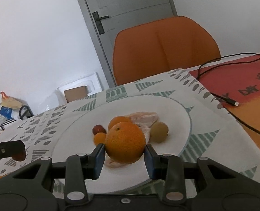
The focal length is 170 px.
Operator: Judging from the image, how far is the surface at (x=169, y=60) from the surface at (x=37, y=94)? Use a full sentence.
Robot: From the surface at (x=169, y=60) to the surface at (x=37, y=94) it is 159.0 cm.
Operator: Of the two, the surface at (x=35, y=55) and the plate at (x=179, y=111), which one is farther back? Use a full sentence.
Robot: Checking the surface at (x=35, y=55) against the plate at (x=179, y=111), the farther from the camera turns out to be the surface at (x=35, y=55).
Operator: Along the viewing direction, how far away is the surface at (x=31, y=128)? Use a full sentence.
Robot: Measured from the camera, the surface at (x=31, y=128) is 44.3 cm away.
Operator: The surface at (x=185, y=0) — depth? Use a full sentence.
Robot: The camera is separated from the surface at (x=185, y=0) by 119.0 cm.
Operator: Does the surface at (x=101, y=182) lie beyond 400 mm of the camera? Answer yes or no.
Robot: No.
